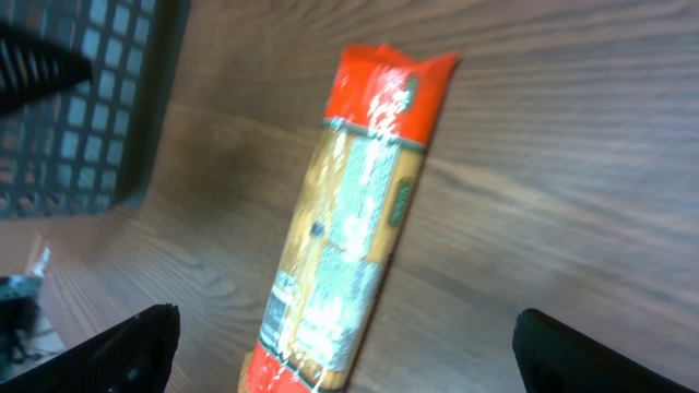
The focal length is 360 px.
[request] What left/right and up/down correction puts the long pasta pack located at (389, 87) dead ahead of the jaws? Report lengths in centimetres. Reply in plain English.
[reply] Slide 2.7cm right and 3.9cm up.
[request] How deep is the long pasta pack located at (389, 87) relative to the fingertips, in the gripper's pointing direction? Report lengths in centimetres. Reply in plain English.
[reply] The long pasta pack located at (389, 87): 16.8cm.
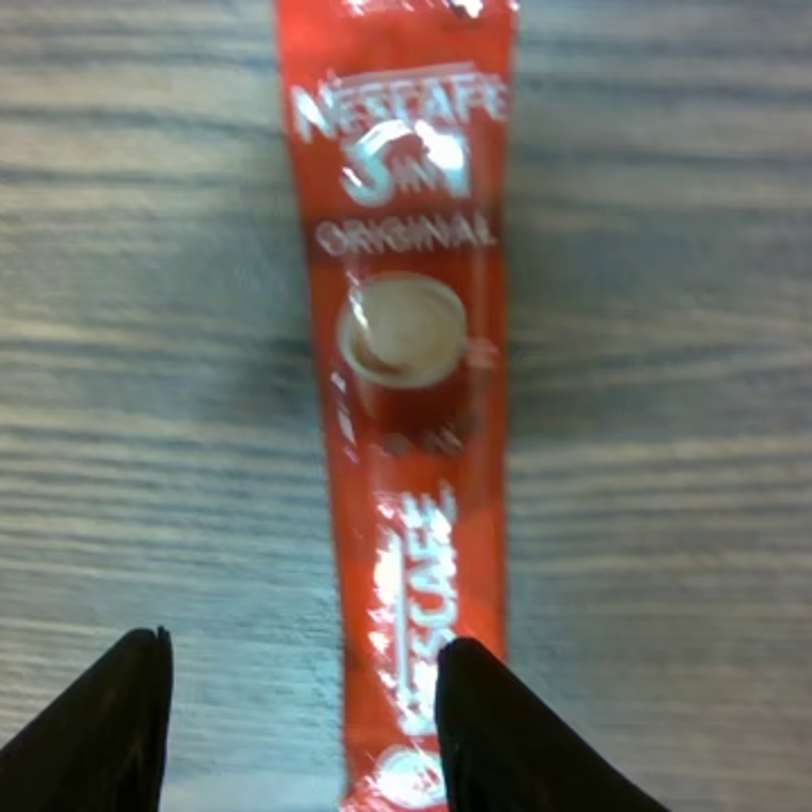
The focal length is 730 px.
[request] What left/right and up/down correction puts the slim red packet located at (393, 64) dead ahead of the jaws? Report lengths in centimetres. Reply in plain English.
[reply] Slide 1.3cm right and 7.2cm up.
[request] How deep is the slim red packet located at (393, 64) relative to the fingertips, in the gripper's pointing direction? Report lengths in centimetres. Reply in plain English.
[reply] The slim red packet located at (393, 64): 4.8cm.
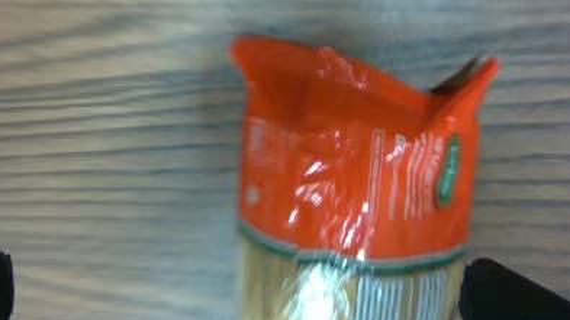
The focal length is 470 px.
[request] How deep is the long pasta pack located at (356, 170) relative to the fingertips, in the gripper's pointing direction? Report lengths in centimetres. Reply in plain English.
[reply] The long pasta pack located at (356, 170): 5.1cm.
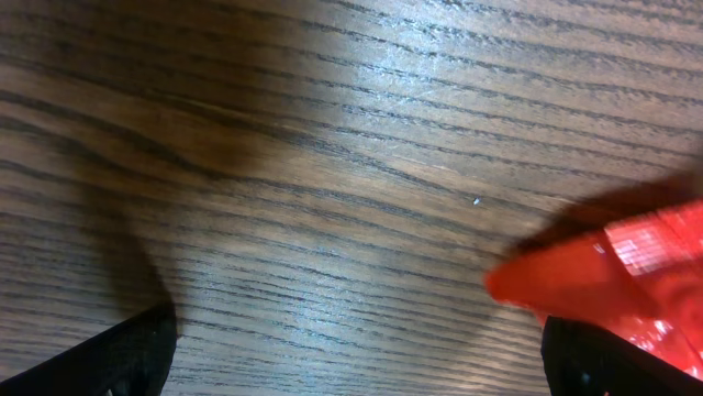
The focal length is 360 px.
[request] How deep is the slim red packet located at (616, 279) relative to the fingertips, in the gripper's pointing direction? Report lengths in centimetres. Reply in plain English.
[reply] The slim red packet located at (616, 279): 1.2cm.
